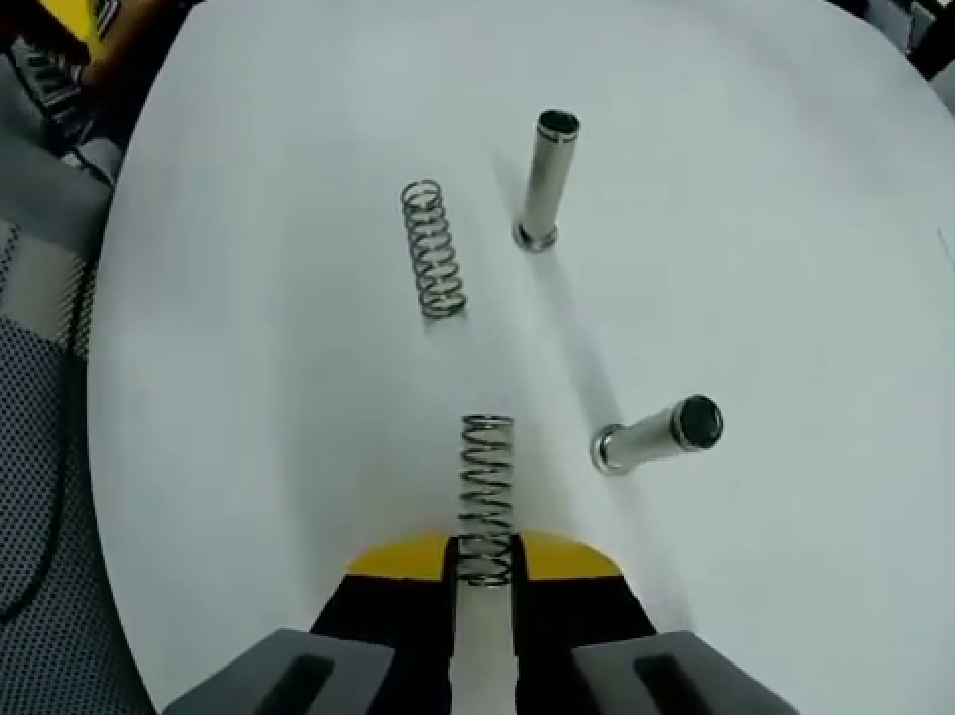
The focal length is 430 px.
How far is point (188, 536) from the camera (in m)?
0.120
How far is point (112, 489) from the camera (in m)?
0.123
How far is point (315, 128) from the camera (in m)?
0.179
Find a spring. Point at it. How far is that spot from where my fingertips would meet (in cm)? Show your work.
Where the fingertips would meet: at (482, 550), depth ≈ 12.5 cm
Spring: at (487, 467), depth ≈ 13.0 cm
Ahead = object depth − fingertip depth = 13.0 − 12.5 = 0.5 cm
Right of the fingertips ≈ 0.2 cm
Down from the fingertips ≈ -2.7 cm
Distance = √(ahead² + right² + down²) = √(0.5² + 0.2² + (-2.7)²) = 2.8 cm
